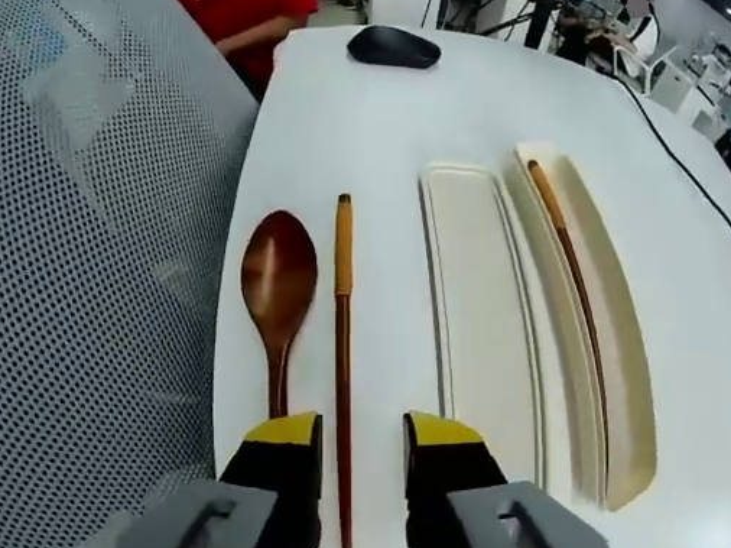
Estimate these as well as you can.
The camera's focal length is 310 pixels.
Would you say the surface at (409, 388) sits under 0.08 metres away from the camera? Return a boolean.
False
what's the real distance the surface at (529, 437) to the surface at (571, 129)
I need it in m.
0.296 metres
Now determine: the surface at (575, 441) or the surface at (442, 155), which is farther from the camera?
The surface at (442, 155)
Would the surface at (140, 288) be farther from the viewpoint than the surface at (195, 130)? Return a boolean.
False
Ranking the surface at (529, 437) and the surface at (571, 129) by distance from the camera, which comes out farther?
The surface at (571, 129)
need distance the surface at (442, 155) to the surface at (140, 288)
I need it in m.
0.211 metres
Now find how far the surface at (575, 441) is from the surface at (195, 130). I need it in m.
0.308 metres
